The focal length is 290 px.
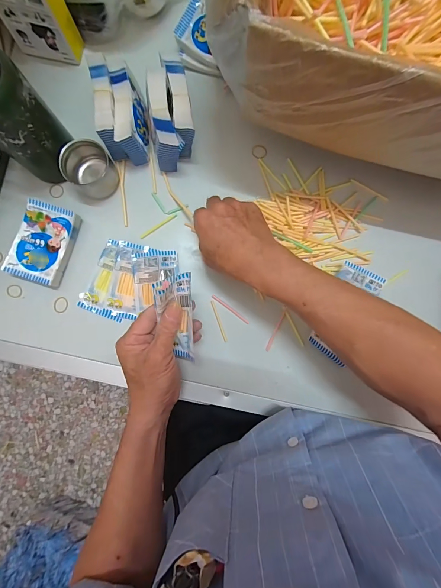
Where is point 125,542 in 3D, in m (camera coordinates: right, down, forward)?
(-0.096, 0.251, 0.296)

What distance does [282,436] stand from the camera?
324 mm

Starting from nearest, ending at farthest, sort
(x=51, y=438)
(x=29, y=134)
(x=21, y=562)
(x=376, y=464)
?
(x=376, y=464) < (x=29, y=134) < (x=21, y=562) < (x=51, y=438)

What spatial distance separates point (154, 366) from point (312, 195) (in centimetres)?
31.9

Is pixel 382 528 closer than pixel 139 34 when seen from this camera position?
Yes

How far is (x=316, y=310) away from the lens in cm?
28.4

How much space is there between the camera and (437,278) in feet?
1.474

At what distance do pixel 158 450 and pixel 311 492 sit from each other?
0.175 m

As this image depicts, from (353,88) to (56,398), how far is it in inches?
47.03

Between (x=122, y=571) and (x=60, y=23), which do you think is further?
(x=60, y=23)

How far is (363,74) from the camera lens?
0.751 feet

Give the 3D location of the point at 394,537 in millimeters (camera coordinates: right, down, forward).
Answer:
(117, 164, 197)

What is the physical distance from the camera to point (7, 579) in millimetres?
828

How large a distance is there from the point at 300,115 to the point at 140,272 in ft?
0.875

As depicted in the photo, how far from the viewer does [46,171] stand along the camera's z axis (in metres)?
0.397

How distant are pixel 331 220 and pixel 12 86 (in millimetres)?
400

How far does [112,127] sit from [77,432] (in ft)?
3.472

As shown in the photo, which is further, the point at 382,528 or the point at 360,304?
the point at 360,304

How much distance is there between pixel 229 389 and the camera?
0.411m

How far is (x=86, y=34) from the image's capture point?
43.0 centimetres

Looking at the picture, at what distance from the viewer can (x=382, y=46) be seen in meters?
0.253

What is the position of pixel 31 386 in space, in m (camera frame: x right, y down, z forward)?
(-0.678, 0.333, 1.050)

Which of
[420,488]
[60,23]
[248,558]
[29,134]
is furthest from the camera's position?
[60,23]
